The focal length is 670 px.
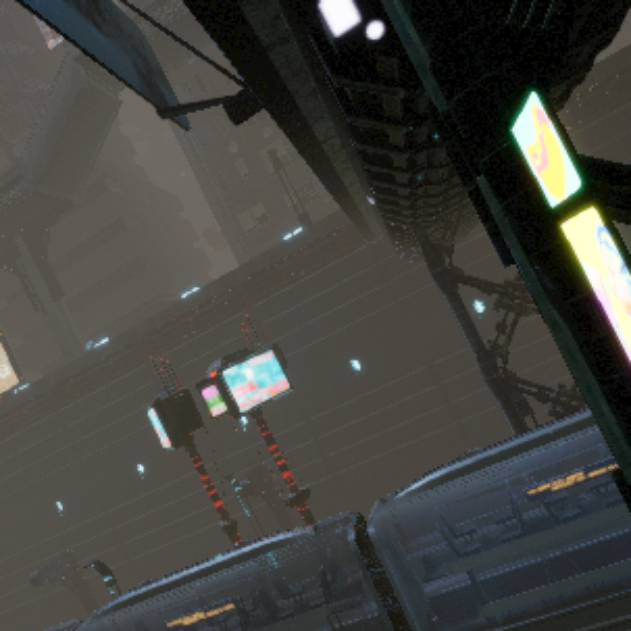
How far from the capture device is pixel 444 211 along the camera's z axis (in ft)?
51.8

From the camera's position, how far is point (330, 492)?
3155cm

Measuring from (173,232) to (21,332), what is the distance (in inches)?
586

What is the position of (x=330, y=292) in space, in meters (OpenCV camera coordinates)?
(0.45, -0.91, 31.52)

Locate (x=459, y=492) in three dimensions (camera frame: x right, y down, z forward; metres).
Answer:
(6.23, 8.09, 31.00)

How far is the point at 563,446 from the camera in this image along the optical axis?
1546 centimetres

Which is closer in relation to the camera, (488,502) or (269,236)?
(488,502)

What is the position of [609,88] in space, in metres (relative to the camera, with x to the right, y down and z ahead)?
(11.24, -8.77, 30.77)

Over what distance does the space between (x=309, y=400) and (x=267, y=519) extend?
20.5 ft

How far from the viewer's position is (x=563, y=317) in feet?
14.7

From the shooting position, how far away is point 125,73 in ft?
30.7

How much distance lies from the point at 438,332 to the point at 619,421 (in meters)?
26.9

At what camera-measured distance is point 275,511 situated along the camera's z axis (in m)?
31.0

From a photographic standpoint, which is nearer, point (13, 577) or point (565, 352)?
point (565, 352)

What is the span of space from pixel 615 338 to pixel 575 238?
60 centimetres

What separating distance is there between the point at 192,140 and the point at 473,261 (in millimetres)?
20088

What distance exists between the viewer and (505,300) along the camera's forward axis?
61.1 ft

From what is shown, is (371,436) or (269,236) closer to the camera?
(371,436)

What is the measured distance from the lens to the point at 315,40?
659 centimetres

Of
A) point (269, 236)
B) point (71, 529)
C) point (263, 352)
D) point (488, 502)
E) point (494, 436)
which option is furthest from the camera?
point (269, 236)

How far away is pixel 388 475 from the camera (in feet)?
103

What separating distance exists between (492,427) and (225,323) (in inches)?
505

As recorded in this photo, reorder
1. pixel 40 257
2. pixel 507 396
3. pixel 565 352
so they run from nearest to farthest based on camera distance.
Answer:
1. pixel 565 352
2. pixel 507 396
3. pixel 40 257
